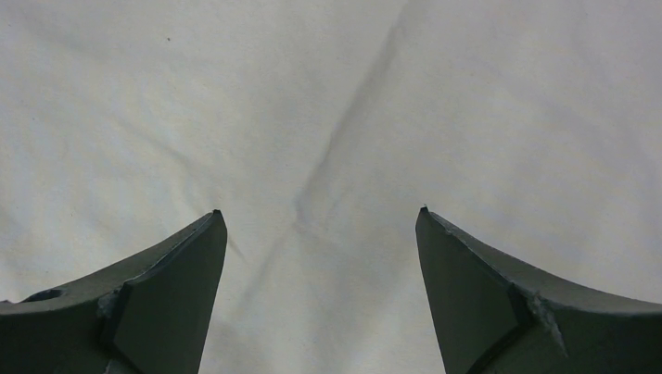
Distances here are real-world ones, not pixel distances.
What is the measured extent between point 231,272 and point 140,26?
18.3cm

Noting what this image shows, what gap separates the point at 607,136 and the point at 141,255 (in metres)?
0.321

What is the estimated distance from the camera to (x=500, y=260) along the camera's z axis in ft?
0.317

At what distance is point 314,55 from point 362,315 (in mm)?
184

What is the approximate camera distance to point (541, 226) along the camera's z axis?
28.5 cm

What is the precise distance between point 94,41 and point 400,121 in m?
0.221

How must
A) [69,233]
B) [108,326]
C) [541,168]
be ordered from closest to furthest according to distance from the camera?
[108,326]
[69,233]
[541,168]

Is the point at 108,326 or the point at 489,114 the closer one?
the point at 108,326

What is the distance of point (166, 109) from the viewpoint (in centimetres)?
27.3

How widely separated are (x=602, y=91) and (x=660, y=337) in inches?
12.20

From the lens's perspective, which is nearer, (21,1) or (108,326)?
(108,326)

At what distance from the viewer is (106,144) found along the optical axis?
0.268 meters

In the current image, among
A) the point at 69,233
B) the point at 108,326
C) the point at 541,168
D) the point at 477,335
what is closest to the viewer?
the point at 108,326

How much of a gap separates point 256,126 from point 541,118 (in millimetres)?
205

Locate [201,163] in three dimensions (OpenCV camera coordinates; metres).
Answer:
(-0.088, -0.016, 0.272)

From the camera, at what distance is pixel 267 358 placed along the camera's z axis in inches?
10.50

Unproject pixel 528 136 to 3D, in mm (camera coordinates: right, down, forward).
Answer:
(143, -37, 289)

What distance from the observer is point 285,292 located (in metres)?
0.270

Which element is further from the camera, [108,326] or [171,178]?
[171,178]

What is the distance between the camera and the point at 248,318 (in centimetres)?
26.7

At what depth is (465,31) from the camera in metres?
0.291

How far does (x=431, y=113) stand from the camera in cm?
28.5

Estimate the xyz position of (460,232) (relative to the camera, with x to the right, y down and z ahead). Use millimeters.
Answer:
(38, 14, 120)
